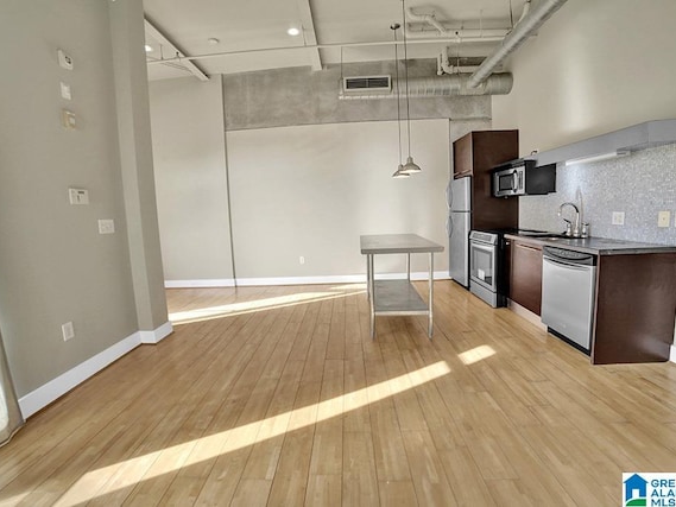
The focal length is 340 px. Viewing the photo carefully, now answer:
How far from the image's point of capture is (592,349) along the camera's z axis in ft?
8.67

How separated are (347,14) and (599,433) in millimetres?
4557

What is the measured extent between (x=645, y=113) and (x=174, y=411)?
4108 millimetres

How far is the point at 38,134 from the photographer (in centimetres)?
228

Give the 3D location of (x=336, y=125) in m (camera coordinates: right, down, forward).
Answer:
(-0.02, -2.12, 5.69)

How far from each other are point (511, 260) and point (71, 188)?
426 centimetres

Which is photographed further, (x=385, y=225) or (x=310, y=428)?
(x=385, y=225)

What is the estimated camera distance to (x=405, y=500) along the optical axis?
1.43 m

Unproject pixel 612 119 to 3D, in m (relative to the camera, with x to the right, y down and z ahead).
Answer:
(2.47, -1.21, 3.15)

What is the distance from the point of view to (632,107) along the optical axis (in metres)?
2.92

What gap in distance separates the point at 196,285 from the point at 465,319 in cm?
446

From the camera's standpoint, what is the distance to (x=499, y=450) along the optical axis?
171 cm

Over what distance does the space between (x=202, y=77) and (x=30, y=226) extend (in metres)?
4.21

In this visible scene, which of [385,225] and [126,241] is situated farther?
[385,225]

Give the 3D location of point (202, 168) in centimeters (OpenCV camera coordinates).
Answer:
(-229, -144, 578)

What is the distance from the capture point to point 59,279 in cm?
243

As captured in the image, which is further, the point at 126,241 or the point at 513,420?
the point at 126,241

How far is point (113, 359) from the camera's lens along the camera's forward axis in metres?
2.94

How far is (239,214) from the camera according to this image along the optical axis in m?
5.89

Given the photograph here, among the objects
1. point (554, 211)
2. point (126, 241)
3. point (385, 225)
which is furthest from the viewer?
point (385, 225)

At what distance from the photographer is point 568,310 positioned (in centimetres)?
290

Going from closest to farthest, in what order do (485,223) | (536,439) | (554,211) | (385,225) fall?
(536,439) < (554,211) < (485,223) < (385,225)

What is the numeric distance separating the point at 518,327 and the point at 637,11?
2.85 metres
